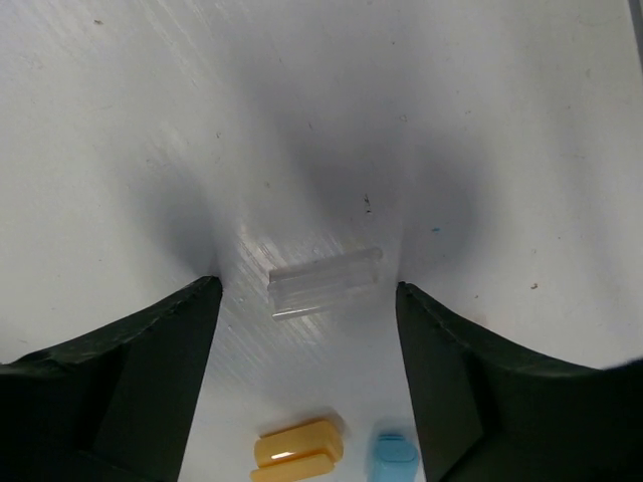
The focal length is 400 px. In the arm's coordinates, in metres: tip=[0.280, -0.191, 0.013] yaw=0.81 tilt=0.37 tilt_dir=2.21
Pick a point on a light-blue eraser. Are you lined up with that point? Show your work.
Light-blue eraser: at (396, 459)
Spot straight below the gripper: (305, 284)
Error right in the image ≈ 0.041 m
Error up in the image ≈ -0.092 m
Image right, in the arm's axes = (cos(yaw), sin(yaw)) = (cos(0.81), sin(0.81)) = (0.689, 0.724)
Image up, in the arm's axes = (-sin(yaw), cos(yaw)) = (-0.724, 0.689)
Move = error right × image right + error up × image up = 0.041 × (0.689, 0.724) + (-0.092) × (-0.724, 0.689) = (0.095, -0.034) m
New position = tip + move = (0.280, -0.191) + (0.095, -0.034) = (0.375, -0.225) m
Distance to move = √(0.095² + (-0.034)²) = 0.101 m
Lined up (within 0.02 m)? 0.101 ≥ 0.02, so no
